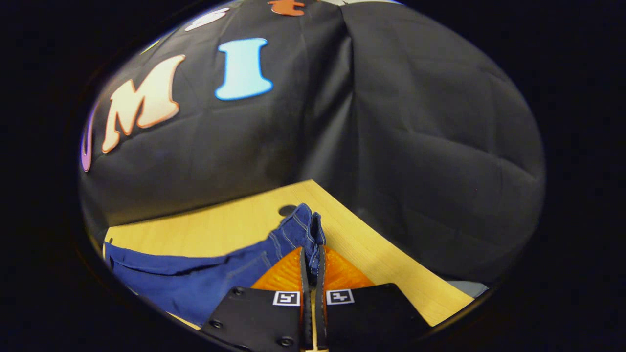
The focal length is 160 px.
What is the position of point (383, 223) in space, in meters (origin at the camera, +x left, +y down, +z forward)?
(-0.350, 0.247, 0.702)

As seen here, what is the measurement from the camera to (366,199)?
29.86 inches

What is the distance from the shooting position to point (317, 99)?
0.52 meters

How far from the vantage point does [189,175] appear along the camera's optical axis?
14.56 inches

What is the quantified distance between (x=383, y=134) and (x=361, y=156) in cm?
16.9

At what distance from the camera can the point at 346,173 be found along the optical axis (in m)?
0.74

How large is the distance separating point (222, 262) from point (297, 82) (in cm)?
61.7

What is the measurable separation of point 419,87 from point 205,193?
0.84 meters

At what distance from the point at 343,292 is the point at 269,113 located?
1.669 ft

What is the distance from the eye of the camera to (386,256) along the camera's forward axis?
0.26 metres

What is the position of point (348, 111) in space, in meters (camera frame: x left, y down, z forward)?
(-0.154, -0.342, 0.618)

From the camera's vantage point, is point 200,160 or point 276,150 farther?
point 276,150

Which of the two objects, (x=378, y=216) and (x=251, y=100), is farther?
(x=378, y=216)

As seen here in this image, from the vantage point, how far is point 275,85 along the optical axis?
15.93 inches

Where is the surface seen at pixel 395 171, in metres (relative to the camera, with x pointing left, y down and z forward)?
(-0.333, -0.039, 0.569)

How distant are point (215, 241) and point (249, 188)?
0.25m

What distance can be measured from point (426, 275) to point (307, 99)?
0.67 metres

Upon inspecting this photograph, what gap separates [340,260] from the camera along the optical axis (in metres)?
0.10

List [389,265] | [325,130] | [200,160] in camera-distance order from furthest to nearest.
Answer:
[325,130] → [200,160] → [389,265]

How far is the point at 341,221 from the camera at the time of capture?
38.3 cm

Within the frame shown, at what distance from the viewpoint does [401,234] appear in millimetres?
609

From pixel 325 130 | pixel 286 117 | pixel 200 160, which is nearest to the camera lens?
pixel 200 160
